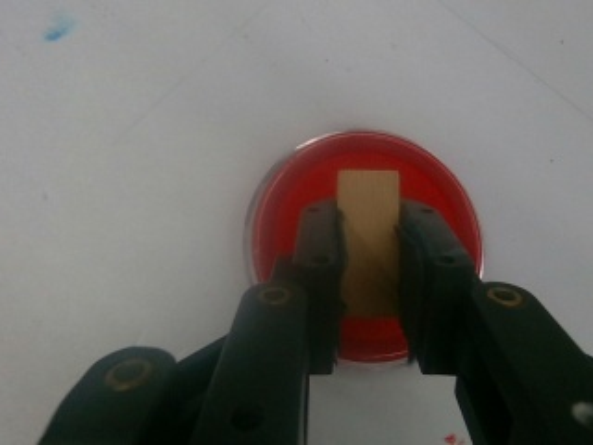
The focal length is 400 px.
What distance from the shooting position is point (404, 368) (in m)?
0.135

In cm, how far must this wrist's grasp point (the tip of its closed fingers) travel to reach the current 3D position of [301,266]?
3.8

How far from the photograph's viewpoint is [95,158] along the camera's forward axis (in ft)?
0.478

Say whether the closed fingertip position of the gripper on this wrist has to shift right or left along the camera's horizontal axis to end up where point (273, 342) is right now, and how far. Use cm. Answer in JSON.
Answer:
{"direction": "left", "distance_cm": 2.3}

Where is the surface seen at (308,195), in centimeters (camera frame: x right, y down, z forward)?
(0.4, -0.9, 13.4)

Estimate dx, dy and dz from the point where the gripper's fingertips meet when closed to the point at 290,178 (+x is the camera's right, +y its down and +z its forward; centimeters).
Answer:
(-2.1, -2.1, 2.2)

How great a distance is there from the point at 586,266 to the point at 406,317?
0.110m

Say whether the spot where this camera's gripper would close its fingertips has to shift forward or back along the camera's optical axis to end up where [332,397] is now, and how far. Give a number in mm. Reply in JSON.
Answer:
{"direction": "forward", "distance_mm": 21}

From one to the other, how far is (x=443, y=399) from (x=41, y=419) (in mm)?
126

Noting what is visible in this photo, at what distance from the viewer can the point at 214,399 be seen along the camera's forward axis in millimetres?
53

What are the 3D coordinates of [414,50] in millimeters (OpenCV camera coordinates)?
(49, -72, 164)

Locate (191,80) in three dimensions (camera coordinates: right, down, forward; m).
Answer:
(-0.039, -0.053, 0.155)

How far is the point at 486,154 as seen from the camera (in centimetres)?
15.6

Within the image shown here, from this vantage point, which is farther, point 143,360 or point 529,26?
point 529,26

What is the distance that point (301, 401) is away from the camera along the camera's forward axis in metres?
0.053

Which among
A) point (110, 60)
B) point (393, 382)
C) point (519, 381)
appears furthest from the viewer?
point (110, 60)

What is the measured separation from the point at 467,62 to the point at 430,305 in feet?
0.435

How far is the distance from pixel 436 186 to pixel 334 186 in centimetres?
3.6

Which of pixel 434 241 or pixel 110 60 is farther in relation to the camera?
pixel 110 60

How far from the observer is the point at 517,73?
16.6 cm

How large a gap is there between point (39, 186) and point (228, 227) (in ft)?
0.209

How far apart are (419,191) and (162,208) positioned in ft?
0.293

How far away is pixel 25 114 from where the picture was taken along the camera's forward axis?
148 millimetres

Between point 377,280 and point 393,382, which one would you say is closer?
point 377,280

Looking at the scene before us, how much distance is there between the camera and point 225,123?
0.498 feet

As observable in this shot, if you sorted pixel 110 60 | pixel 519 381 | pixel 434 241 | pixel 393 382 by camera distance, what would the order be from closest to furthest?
pixel 519 381, pixel 434 241, pixel 393 382, pixel 110 60

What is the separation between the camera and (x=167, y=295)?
13.7 centimetres
